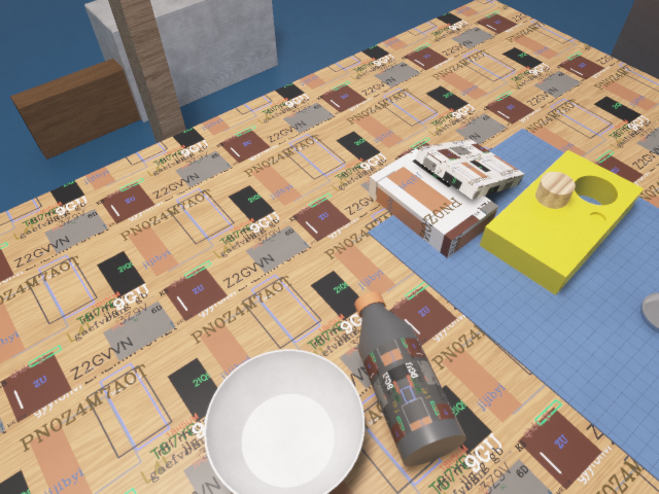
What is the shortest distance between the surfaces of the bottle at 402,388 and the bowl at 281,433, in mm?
23
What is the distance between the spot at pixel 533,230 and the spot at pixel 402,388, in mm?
263
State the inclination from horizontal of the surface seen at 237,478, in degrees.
58
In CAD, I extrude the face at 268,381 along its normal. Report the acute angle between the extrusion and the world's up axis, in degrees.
56
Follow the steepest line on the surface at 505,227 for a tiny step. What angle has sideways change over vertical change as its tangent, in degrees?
90
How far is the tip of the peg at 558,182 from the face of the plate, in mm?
24
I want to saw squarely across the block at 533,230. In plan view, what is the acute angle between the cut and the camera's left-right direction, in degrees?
46
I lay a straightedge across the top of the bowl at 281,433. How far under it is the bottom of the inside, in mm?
42
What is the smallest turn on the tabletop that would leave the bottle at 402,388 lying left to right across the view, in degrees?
72
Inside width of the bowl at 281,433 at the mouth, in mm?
135
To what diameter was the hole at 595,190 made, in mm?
51
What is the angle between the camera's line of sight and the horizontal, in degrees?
51
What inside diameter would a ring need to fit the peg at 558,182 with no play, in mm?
39
